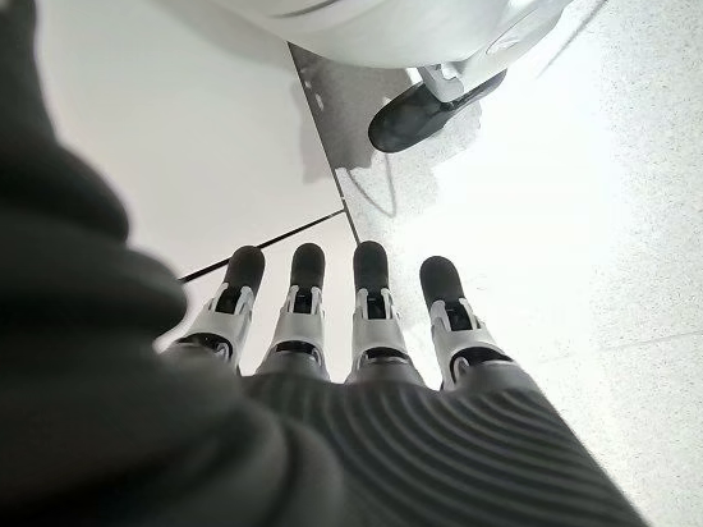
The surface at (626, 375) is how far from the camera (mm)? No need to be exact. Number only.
543

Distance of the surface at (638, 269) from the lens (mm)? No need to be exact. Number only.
510

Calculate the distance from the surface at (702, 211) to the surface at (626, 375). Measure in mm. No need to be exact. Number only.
224

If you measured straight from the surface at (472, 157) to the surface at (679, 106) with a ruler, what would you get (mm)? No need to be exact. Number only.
220

